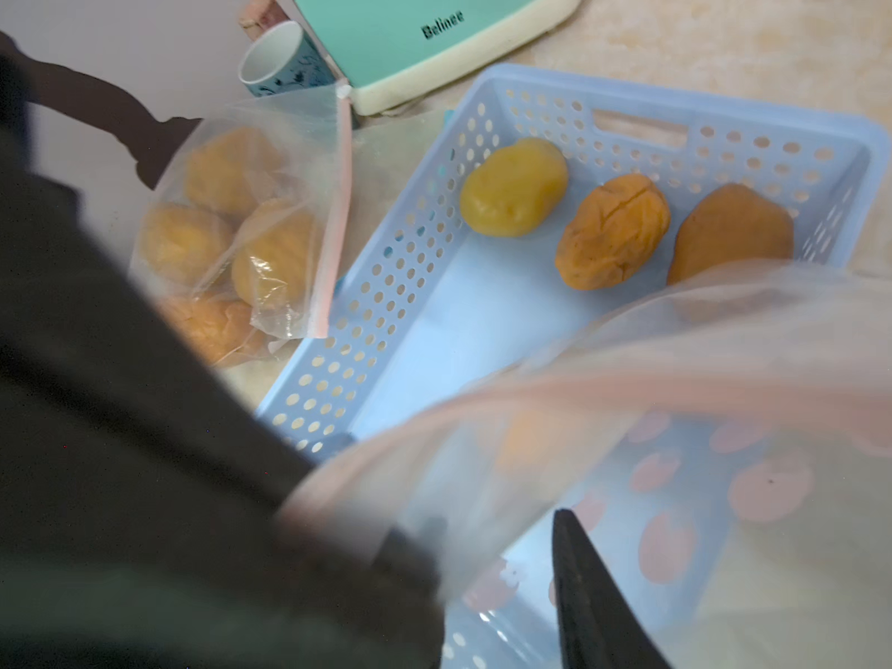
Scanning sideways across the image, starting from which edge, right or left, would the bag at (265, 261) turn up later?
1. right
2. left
1.
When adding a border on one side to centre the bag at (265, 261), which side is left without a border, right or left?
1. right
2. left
1.
